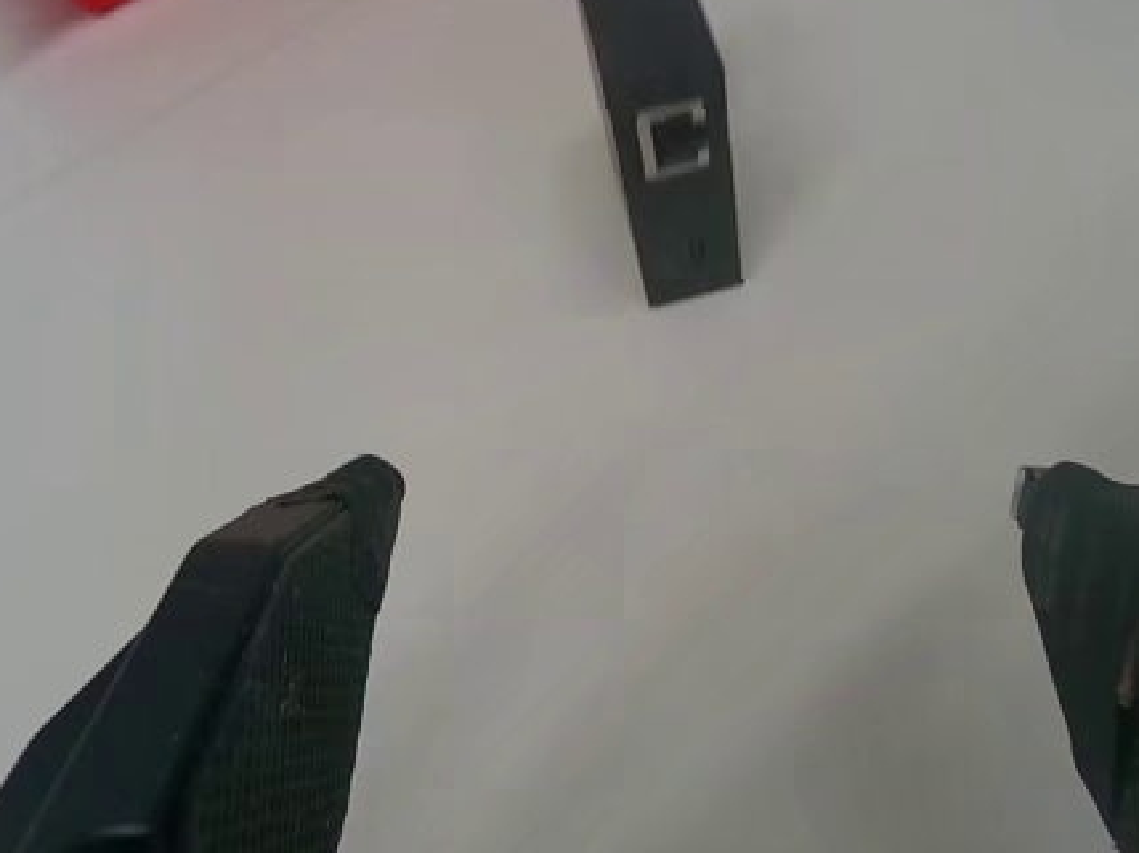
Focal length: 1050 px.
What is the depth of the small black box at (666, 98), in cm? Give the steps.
Physical span ≈ 1.9 cm
Opposite edges: (606, 113), (725, 85)
Apparent span = √((725 - 606)² + (113 - 85)²) = 122 px
Distance from the camera = focal length × physical span / apparent span = 1050 × 1.9 / 122 = 16.4 cm
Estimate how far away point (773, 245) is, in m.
0.200
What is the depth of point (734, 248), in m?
0.190
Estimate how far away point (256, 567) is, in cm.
7.3
